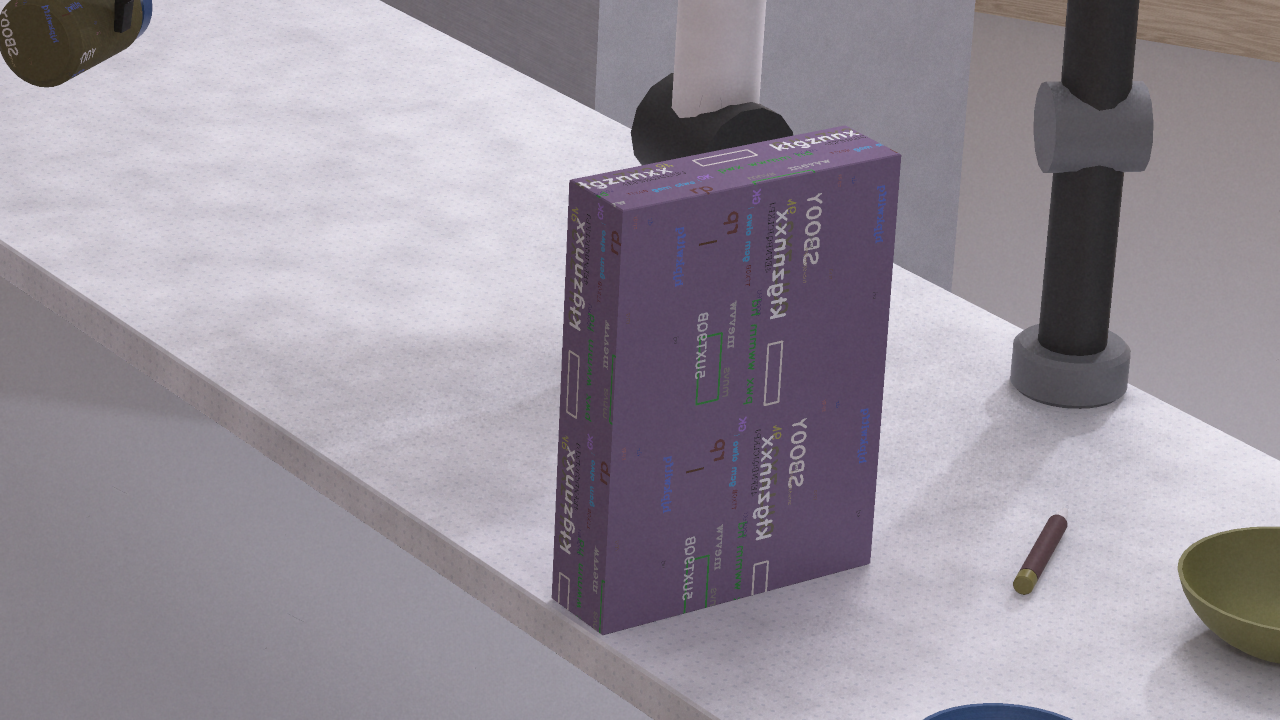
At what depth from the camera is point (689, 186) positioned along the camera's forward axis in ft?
8.311

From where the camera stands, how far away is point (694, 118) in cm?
293.5

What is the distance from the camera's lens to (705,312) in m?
2.557

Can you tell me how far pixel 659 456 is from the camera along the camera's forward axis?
2.578 meters

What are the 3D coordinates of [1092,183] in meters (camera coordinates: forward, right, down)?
(2.908, 0.315, -0.123)

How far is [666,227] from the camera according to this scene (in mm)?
2515

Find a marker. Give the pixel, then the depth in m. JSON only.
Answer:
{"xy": [1041, 552], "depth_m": 2.714}

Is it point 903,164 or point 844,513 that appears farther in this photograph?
point 903,164

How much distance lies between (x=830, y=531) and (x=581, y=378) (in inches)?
8.69

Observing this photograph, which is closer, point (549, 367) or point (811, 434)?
point (811, 434)

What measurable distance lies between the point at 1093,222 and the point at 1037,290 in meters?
1.925

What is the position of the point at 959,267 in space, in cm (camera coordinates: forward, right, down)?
(489.4, 37.5, -10.8)

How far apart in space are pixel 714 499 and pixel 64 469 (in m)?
1.774

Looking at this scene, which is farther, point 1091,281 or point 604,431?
point 1091,281

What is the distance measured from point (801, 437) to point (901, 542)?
14.7 cm

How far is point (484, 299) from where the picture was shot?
3.095 metres

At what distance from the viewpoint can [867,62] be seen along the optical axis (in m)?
4.382

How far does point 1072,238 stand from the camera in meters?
2.927
